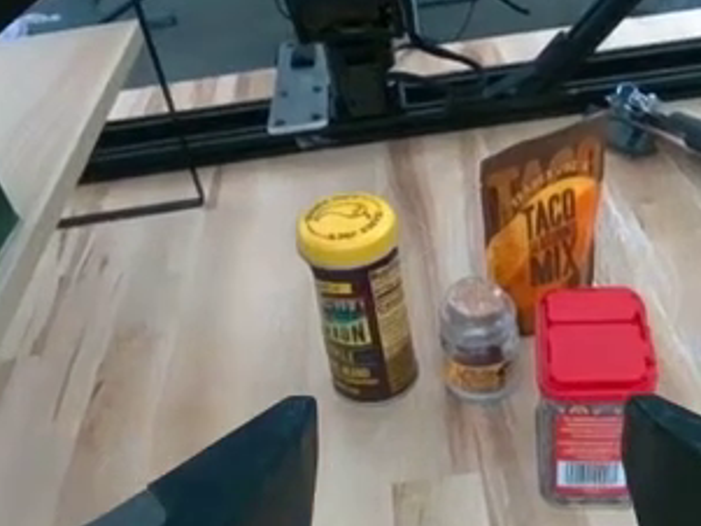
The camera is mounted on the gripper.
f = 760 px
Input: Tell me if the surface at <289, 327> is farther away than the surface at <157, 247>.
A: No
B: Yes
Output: A
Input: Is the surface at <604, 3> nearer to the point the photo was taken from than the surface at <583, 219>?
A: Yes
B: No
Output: B
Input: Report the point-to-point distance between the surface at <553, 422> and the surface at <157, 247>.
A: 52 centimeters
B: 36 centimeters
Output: B
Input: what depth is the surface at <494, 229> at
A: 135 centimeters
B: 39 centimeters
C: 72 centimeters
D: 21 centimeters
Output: B
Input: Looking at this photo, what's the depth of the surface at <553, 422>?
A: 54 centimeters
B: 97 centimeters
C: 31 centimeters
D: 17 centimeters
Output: C
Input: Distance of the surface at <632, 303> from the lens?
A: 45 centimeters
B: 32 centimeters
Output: B
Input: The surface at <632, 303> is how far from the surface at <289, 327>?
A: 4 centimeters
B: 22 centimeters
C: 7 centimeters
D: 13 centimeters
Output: B
